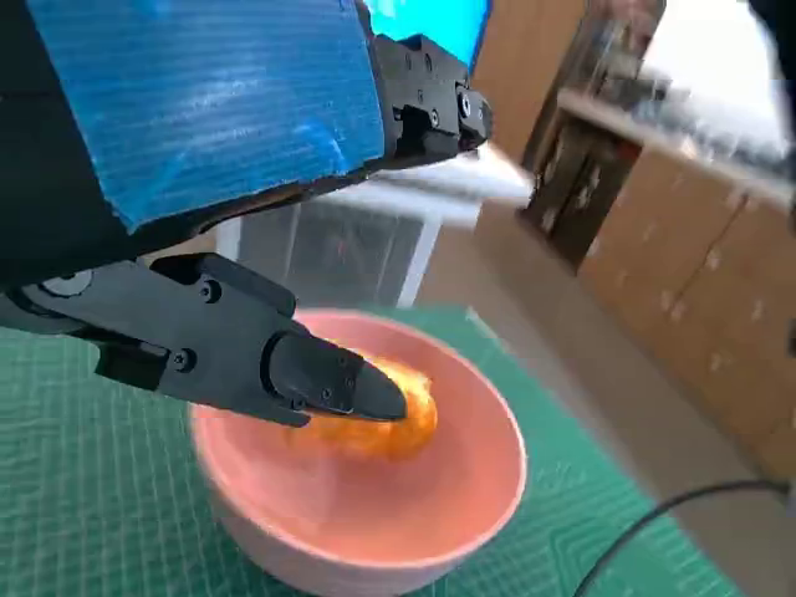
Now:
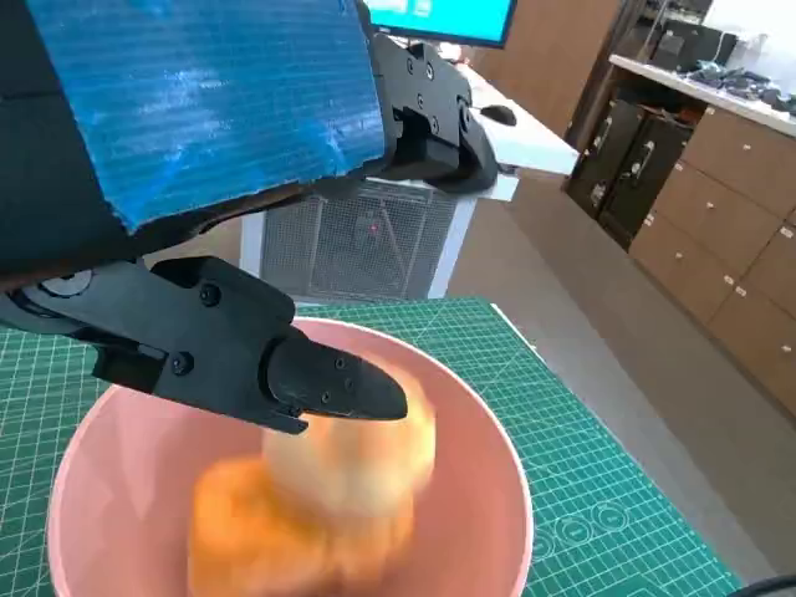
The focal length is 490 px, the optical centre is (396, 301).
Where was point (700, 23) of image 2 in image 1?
[636, 74]
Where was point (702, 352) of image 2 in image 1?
[642, 367]
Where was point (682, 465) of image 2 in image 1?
[626, 469]
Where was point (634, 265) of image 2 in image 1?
[581, 287]
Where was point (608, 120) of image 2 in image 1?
[557, 152]
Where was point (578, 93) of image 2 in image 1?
[530, 127]
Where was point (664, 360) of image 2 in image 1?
[609, 374]
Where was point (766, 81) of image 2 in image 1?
[692, 126]
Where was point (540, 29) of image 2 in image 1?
[495, 66]
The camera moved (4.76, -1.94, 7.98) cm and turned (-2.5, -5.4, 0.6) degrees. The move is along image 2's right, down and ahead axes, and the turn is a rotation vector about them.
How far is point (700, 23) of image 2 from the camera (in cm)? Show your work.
Same point in image 1: (636, 74)
Lens distortion: small
Without the rotation = (636, 74) rotated by (2.5, 5.4, -0.6) degrees = (700, 31)
Parallax in y = 31 - 23 = 8 px, too small to triangulate
Depth: about 253.0 cm
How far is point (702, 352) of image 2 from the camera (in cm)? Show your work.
Same point in image 1: (642, 367)
Lens distortion: small
Without the rotation = (642, 367) rotated by (2.5, 5.4, -0.6) degrees = (702, 345)
Parallax in y = 345 - 352 = -7 px, too small to triangulate
Depth: about 204.5 cm
